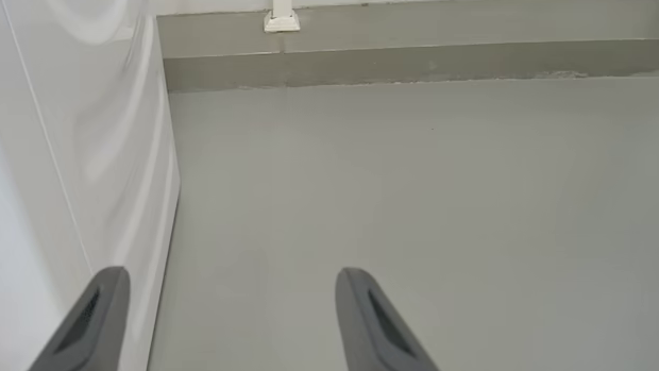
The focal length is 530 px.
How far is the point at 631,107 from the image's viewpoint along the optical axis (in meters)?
0.934

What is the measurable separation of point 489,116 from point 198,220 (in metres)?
0.506

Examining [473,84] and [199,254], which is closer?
[199,254]

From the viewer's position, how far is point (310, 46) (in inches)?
36.92

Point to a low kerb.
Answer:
(493,56)

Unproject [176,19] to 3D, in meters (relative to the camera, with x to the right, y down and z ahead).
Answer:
(-0.292, -0.321, 0.976)

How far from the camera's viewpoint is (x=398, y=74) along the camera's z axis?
0.986 m

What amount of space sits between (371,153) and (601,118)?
36.7cm

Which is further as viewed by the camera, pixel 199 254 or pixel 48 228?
pixel 199 254

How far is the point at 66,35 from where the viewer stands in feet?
0.919

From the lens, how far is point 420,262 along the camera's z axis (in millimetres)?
630

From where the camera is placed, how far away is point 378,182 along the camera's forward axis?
75.0cm

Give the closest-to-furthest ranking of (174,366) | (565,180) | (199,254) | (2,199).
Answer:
(2,199)
(174,366)
(199,254)
(565,180)

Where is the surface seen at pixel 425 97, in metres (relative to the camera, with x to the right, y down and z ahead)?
(0.155, -0.148, 0.940)

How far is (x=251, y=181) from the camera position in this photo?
0.729 m

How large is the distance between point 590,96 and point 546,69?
0.091 m

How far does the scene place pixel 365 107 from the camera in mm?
901

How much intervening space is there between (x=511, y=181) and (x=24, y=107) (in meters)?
0.659
